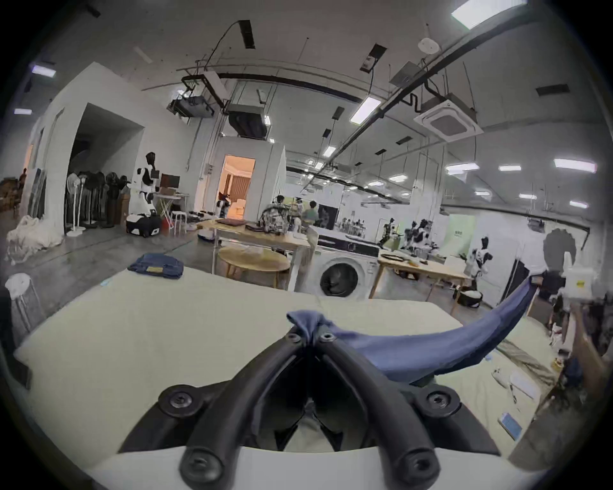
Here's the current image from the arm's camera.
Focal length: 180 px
Query: Tell me the distance from the camera to the spot at (310, 272). Use m. Number only.
Result: 1.52
Query: The spot at (207, 195) closer than the spot at (279, 218)? (yes/no)
Result: no
Query: I'd like the distance from the camera to the spot at (335, 198). Use m. Number only.
Result: 8.63
